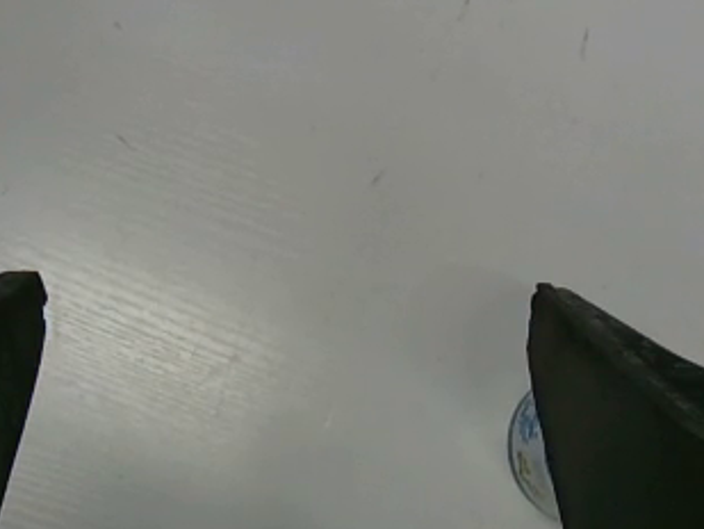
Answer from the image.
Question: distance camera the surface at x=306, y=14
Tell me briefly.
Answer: The camera is 42.4cm from the surface at x=306, y=14.

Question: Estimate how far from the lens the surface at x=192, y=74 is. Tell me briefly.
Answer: I'd estimate 40.8cm.

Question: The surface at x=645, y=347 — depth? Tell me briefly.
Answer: The surface at x=645, y=347 sits about 11.3cm away.

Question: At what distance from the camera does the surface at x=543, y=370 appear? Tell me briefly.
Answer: Maybe 14.1cm.

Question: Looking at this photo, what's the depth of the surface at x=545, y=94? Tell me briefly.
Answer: The camera is 44.0cm from the surface at x=545, y=94.

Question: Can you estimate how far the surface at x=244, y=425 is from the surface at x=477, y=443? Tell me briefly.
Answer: Looks like 10.2cm.

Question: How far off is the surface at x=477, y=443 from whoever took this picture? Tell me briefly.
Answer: Roughly 40.2cm.

